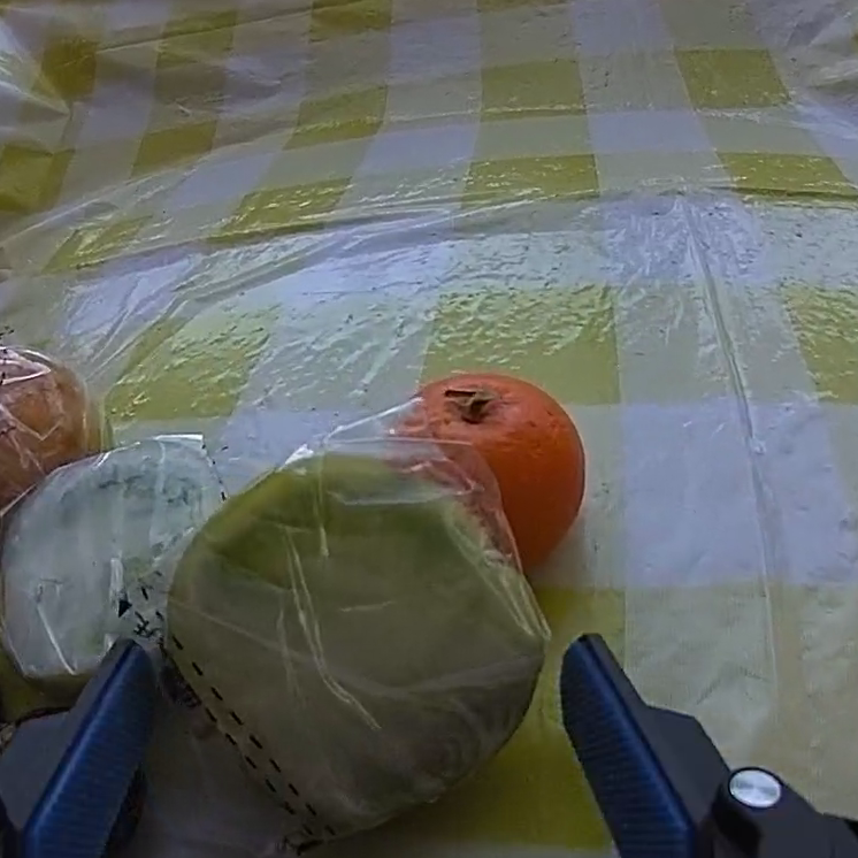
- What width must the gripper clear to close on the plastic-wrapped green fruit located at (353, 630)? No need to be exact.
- Approximately 53 millimeters
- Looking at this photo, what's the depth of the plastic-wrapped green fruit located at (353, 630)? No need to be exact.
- Approximately 108 millimeters
